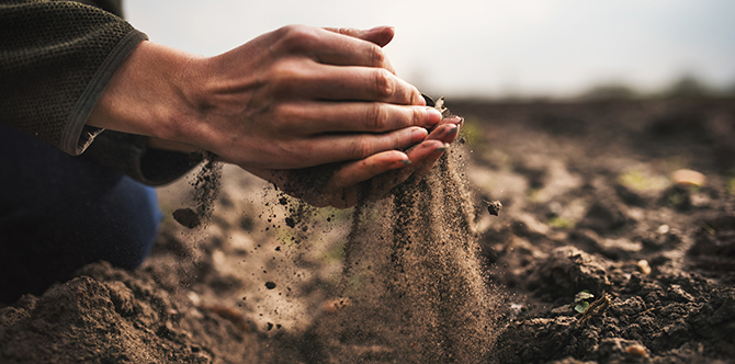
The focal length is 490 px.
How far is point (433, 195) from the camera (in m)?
0.331
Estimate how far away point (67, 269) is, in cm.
41.9
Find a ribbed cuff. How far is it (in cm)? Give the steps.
Location: (92, 94)
Opposite edges: (65, 151), (133, 30)
Apparent size = sqrt((133 - 65)^2 + (151 - 30)^2) = 139 px
Actual size ≈ 8.2 cm
Distance = focal length * actual size / apparent size = 490 * 8.2 / 139 = 28.9 cm
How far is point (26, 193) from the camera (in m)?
0.407
